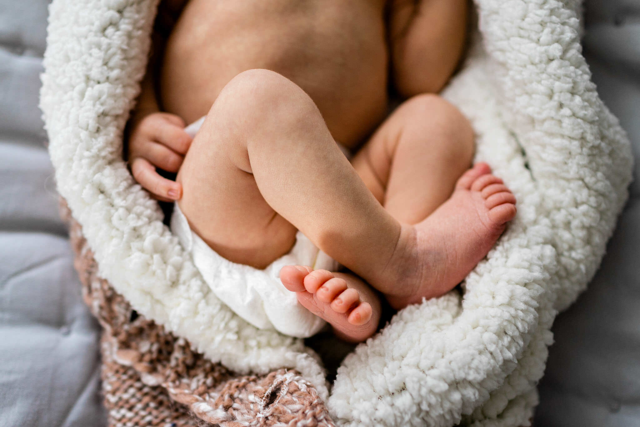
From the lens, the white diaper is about 264 mm away.
